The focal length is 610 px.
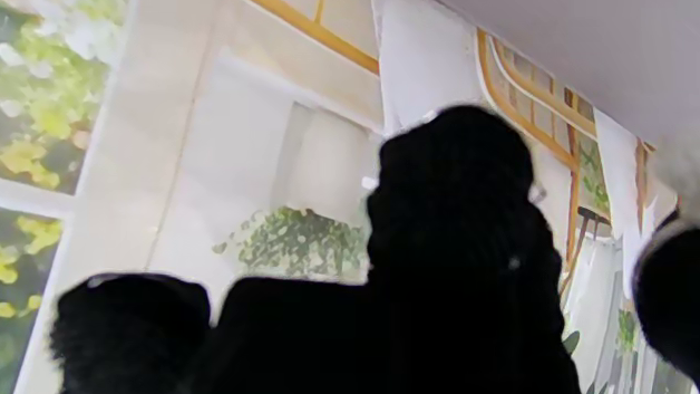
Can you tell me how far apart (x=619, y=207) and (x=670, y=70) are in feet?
1.004

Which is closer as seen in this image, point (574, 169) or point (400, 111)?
point (400, 111)

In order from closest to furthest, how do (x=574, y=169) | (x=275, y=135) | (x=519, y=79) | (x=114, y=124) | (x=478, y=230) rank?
1. (x=478, y=230)
2. (x=114, y=124)
3. (x=275, y=135)
4. (x=519, y=79)
5. (x=574, y=169)

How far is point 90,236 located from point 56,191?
0.028 meters

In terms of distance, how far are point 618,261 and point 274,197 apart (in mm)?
528

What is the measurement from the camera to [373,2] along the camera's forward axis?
0.434m

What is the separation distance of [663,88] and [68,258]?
0.453 m

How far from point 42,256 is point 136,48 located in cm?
11.3

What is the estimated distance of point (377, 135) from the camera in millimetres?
440

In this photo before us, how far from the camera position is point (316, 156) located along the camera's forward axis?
15.89 inches

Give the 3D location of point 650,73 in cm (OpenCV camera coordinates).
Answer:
(23.4, -9.6, 46.7)

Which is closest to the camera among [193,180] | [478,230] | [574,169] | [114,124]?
[478,230]

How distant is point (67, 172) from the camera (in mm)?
296

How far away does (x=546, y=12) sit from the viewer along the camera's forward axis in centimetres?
41.4

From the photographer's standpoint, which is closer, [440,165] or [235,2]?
[440,165]

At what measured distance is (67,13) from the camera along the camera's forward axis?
0.293 m

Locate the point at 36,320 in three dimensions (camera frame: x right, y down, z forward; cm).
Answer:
(-14.8, 5.8, 29.1)

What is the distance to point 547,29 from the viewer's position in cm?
43.7

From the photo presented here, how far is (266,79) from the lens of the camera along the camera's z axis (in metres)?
0.374

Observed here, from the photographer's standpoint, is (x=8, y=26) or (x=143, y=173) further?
(x=143, y=173)

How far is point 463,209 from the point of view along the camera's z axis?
0.238 ft

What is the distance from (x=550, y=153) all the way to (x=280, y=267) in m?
0.333

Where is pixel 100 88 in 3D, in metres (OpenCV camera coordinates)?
(-0.123, -0.054, 0.305)
